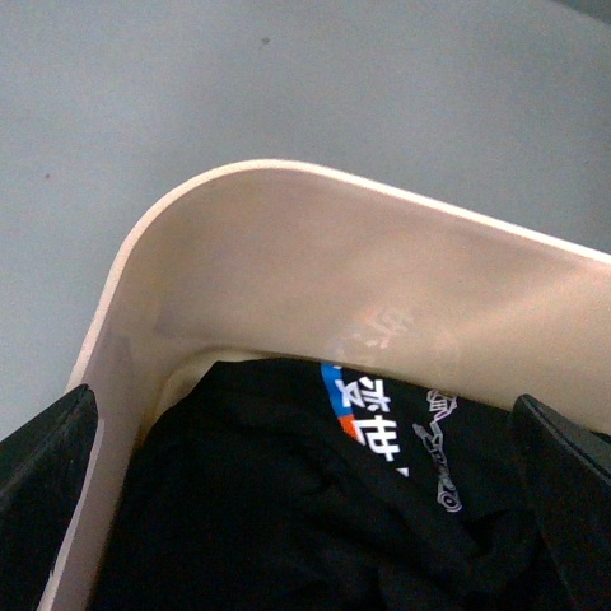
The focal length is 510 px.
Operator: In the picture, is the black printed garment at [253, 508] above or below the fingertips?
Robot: below
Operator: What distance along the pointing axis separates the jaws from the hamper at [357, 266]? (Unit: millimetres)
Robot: approximately 105 mm
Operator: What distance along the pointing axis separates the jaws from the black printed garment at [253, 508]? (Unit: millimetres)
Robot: approximately 111 mm
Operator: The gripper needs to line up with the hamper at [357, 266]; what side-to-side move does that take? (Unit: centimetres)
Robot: right 3 cm
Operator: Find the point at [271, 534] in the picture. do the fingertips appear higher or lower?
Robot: higher
